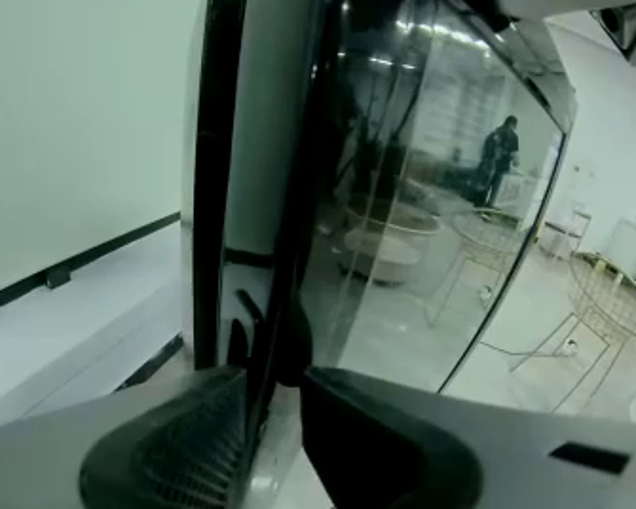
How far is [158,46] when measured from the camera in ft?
2.183

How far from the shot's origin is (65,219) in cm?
59.7

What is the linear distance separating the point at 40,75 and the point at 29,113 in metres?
0.093

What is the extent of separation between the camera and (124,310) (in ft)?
2.314

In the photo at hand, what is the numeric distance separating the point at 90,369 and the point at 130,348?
0.147 m

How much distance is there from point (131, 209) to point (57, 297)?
14.47 inches

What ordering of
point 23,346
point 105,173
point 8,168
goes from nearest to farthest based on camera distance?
point 8,168, point 23,346, point 105,173

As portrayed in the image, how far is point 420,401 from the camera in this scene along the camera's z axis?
7.4cm

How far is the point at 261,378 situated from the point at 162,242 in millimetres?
1075

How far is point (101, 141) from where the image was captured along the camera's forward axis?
2.040 feet

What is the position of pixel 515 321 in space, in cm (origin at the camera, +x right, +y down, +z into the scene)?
(117.0, 41.1, 157.2)

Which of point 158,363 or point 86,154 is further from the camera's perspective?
point 158,363

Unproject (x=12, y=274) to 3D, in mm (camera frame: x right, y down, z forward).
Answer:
(-750, 73, 480)

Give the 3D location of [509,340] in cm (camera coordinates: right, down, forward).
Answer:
(102.2, 46.8, 141.1)

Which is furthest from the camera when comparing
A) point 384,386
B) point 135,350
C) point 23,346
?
point 135,350

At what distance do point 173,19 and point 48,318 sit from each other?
3.260 feet

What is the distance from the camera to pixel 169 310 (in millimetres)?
904

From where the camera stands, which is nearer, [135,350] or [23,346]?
[23,346]

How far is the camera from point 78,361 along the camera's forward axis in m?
0.582

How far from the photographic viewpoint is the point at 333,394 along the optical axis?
87mm

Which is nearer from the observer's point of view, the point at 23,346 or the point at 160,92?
the point at 23,346

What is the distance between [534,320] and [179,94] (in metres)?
2.252

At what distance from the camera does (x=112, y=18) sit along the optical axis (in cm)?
48.1
